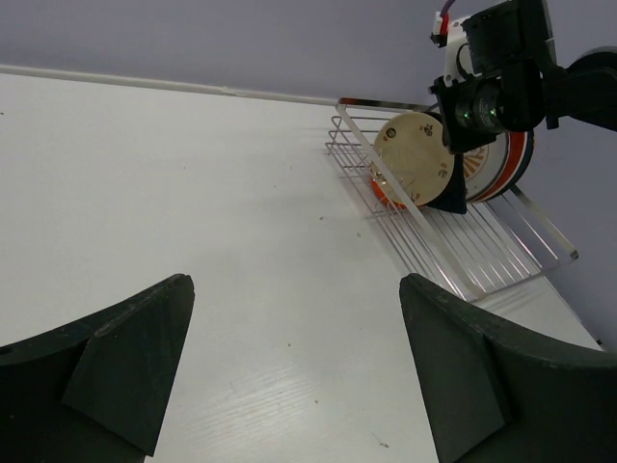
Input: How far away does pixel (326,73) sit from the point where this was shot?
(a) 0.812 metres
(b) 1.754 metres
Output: (a)
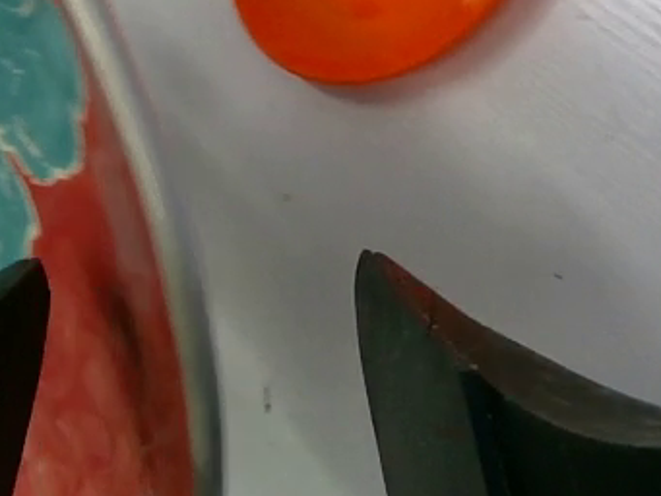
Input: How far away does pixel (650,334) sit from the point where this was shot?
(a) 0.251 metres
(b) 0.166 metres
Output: (a)
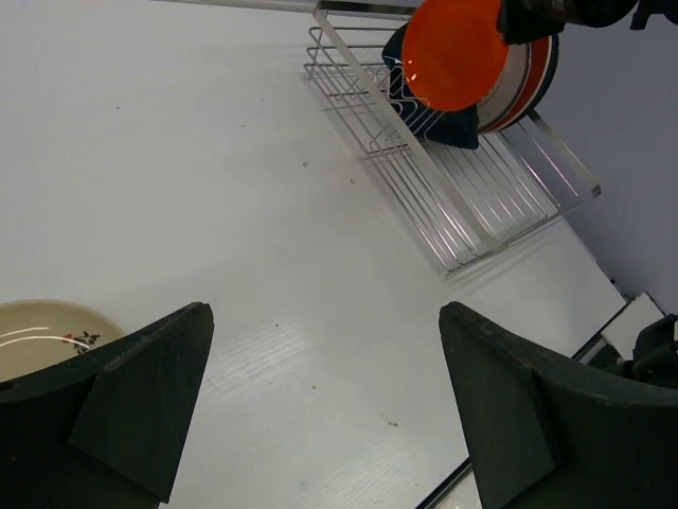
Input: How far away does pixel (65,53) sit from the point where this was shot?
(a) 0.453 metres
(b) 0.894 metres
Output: (a)
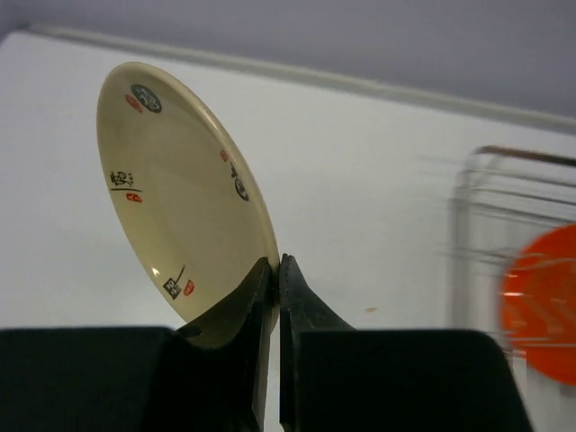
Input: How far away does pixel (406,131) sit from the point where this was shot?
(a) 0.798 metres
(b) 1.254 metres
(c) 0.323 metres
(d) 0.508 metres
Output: (d)
